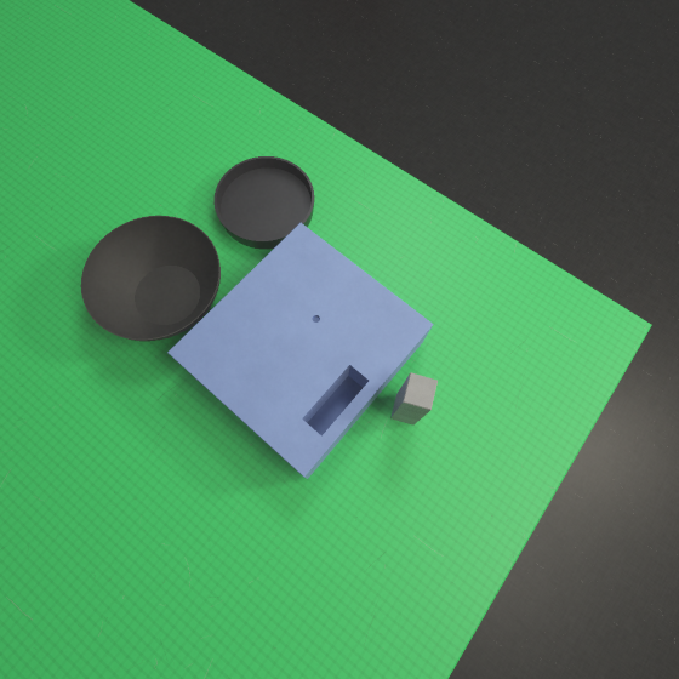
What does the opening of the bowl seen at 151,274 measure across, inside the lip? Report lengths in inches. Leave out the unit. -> 6
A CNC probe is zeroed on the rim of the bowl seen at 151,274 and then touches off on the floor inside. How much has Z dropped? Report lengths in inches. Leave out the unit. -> 2
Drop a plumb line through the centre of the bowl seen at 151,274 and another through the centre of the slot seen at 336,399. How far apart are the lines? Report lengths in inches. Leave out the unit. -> 10
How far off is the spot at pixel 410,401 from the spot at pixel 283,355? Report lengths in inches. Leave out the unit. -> 5
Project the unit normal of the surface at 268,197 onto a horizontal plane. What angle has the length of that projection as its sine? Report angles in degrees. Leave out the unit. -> 0
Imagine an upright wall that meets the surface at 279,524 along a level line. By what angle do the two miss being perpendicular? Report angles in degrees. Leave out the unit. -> 0
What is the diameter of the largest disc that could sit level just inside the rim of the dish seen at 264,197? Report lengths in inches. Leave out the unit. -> 5
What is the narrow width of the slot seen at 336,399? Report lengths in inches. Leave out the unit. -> 1
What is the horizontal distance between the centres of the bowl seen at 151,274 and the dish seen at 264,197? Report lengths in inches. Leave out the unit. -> 7
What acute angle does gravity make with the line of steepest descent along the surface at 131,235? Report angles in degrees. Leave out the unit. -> 26
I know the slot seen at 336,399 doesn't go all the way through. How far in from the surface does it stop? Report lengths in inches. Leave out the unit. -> 2
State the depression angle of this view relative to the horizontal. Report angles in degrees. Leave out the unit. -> 72
